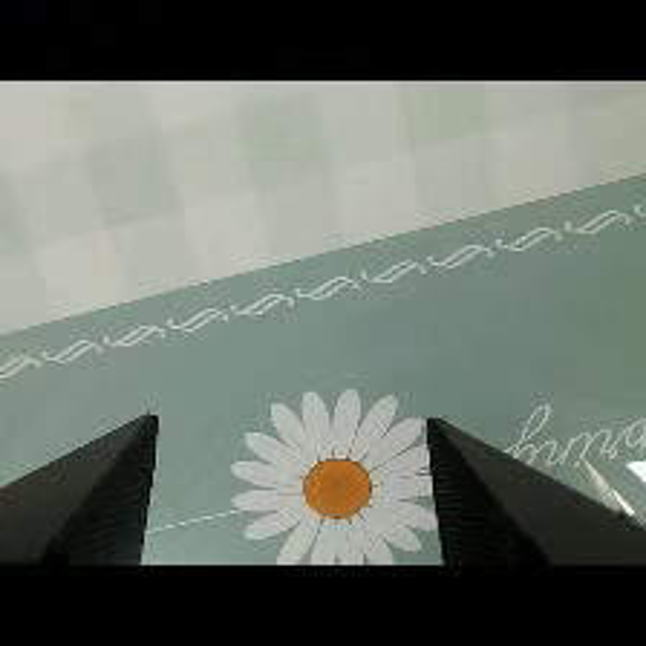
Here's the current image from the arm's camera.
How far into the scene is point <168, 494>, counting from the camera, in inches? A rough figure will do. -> 15 in
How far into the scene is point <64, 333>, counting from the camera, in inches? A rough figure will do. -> 14 in
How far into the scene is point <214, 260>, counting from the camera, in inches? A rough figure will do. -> 14 in
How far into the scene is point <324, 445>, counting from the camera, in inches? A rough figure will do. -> 15 in
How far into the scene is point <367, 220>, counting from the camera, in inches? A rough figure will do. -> 14 in
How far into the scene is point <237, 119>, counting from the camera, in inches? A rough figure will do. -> 13 in
